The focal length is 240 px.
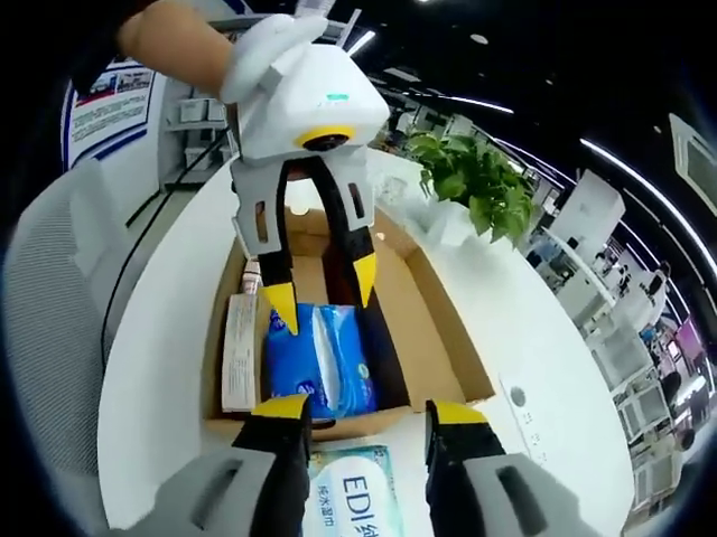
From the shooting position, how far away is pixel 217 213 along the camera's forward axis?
0.395 meters

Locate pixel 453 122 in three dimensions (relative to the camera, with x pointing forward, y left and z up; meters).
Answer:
(4.899, -2.265, 4.474)

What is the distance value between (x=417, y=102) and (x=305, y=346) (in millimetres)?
6916

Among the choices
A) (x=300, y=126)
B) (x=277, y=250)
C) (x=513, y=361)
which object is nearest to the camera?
(x=300, y=126)

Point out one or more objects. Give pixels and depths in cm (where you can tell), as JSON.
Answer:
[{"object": "blue soft tissue pack", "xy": [319, 358], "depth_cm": 20.2}, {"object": "grey mesh chair", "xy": [45, 313]}, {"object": "open cardboard shoe box", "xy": [446, 341], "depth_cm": 33.1}, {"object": "potted plant", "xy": [471, 168], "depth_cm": 46.0}]

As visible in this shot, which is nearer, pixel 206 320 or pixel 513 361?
pixel 206 320

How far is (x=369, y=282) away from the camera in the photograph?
0.604ft

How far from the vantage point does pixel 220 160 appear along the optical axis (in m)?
1.952

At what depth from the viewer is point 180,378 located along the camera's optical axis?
0.588ft

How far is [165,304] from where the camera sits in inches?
8.87

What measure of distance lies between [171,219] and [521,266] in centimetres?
238.2

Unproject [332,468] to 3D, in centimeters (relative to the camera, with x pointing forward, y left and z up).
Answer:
(13.4, 2.6, -13.0)

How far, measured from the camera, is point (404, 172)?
115.7 centimetres

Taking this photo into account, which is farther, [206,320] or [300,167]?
[206,320]

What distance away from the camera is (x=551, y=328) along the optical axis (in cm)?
53.1

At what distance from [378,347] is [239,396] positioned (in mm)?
133

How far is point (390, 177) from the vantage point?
25.96 inches

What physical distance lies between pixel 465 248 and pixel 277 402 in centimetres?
68.1
